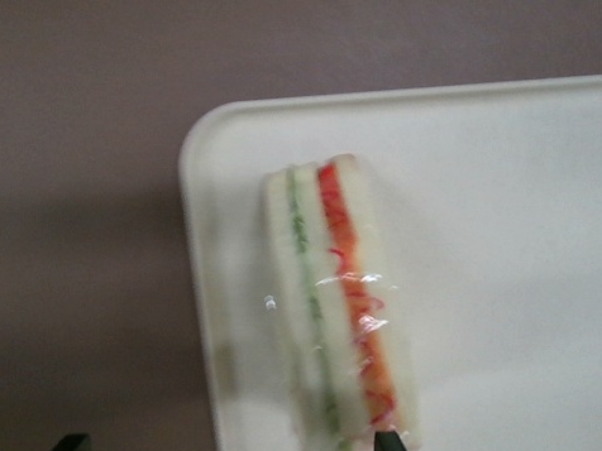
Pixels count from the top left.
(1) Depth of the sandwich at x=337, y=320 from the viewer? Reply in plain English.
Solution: Estimated at 8.1 inches.
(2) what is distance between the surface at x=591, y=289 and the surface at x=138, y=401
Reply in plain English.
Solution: Best guess: 11.0 inches.
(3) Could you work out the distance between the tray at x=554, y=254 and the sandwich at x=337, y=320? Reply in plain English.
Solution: About 6.0 inches, straight-line.
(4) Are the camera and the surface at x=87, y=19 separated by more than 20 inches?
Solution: No
